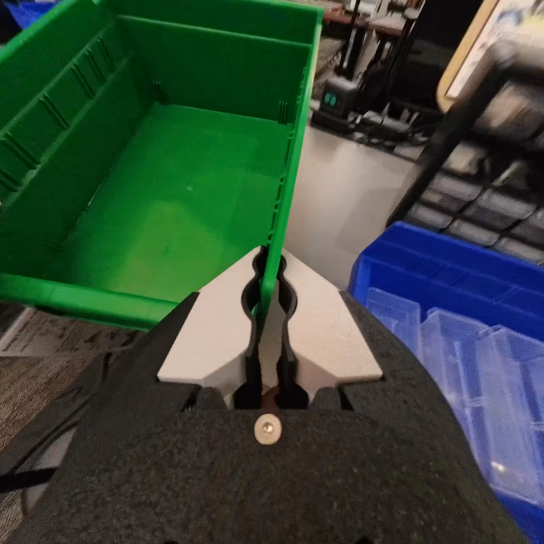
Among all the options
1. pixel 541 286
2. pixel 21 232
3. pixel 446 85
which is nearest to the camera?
pixel 21 232

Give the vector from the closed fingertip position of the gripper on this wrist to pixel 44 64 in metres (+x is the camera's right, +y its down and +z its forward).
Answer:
(-0.173, -0.143, 0.022)

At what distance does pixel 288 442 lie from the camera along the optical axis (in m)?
0.048

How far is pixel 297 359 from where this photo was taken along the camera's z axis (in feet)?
0.226

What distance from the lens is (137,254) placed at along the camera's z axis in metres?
0.211

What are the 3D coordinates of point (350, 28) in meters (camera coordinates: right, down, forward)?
(0.576, -1.780, 1.667)

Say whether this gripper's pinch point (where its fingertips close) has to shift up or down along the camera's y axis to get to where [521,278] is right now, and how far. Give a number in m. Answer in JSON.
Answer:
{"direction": "down", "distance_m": 0.022}

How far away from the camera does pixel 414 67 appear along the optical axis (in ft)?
4.354

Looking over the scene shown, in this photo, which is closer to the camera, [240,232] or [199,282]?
[199,282]

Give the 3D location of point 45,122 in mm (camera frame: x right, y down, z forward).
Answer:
(-180, -118, 181)

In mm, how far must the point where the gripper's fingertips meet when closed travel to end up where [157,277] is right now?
115

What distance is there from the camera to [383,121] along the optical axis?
23.68 inches

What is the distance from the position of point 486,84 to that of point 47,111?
389 mm

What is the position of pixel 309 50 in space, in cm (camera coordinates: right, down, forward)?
(3.6, -21.3, 21.9)

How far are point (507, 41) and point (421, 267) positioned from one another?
273 millimetres

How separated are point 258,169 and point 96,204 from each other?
169 mm

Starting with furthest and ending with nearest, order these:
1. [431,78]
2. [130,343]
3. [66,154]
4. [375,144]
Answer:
[431,78] > [130,343] > [375,144] > [66,154]

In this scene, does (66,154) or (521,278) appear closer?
(66,154)

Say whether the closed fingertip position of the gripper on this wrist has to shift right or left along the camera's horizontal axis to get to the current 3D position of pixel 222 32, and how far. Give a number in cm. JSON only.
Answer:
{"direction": "left", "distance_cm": 4.7}

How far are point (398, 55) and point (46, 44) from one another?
199.7 cm

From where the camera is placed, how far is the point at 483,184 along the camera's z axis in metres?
0.277

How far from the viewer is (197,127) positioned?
0.275 metres

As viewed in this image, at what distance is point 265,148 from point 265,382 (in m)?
0.258

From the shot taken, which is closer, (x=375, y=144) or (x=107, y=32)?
(x=107, y=32)

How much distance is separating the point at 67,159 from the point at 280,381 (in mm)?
279

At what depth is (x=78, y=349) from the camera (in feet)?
1.784

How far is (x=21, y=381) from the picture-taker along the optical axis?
0.746 meters
